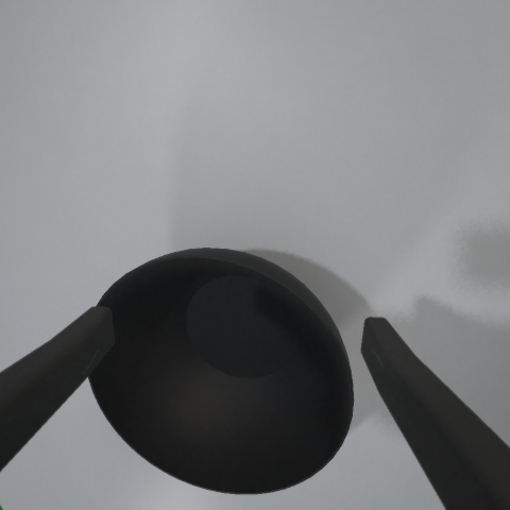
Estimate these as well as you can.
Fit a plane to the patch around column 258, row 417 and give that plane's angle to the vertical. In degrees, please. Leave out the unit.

37

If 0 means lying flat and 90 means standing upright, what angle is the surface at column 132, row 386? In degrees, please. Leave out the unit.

72

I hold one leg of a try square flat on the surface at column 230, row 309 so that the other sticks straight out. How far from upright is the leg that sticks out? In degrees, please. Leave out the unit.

0

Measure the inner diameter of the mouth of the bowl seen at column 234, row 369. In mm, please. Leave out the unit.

143

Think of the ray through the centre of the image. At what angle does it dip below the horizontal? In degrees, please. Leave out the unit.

68

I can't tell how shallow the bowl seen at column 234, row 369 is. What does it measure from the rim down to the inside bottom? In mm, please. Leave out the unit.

61

